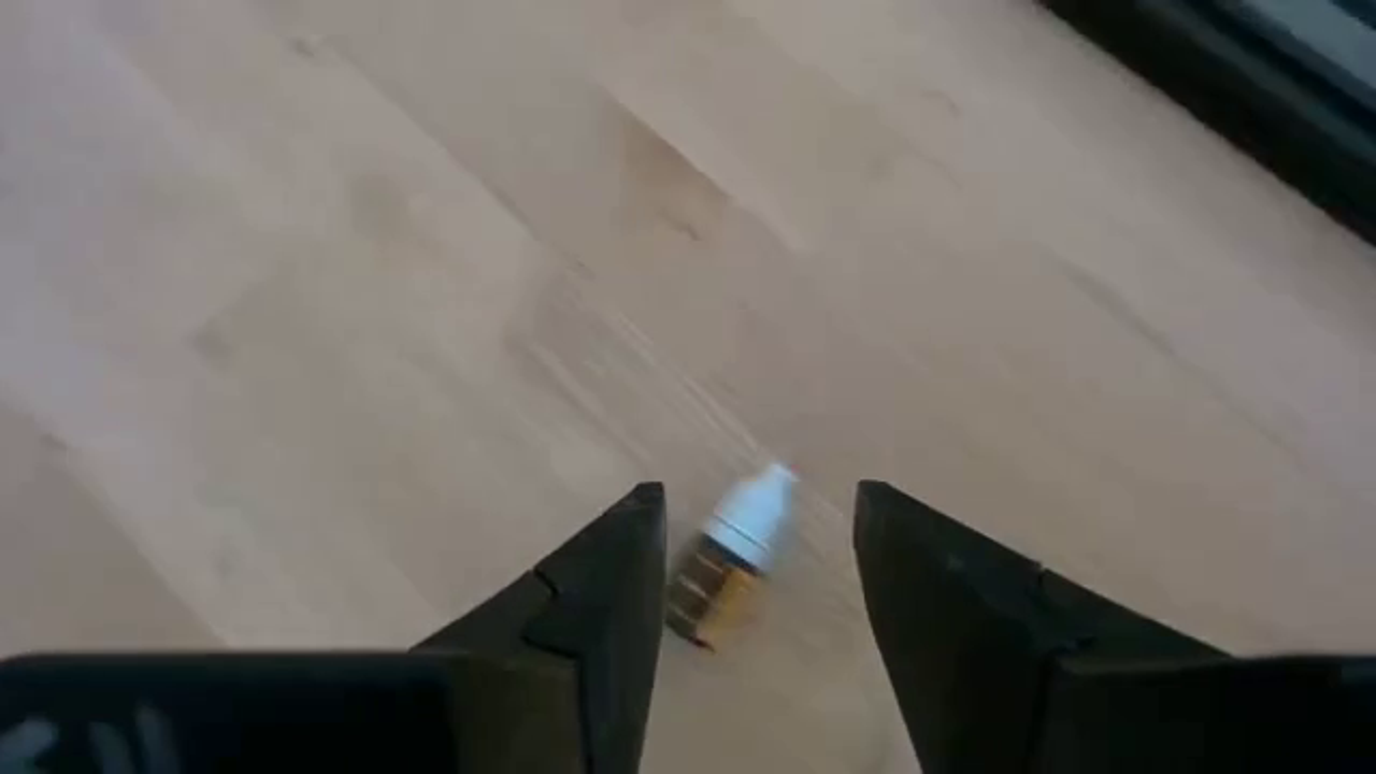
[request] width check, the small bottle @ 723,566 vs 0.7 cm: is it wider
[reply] yes
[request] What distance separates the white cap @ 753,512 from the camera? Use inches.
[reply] 6.9 in
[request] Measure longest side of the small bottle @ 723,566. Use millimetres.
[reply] 50 mm
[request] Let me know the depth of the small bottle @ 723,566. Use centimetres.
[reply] 16.8 cm
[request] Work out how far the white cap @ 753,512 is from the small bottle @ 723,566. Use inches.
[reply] 0.6 in
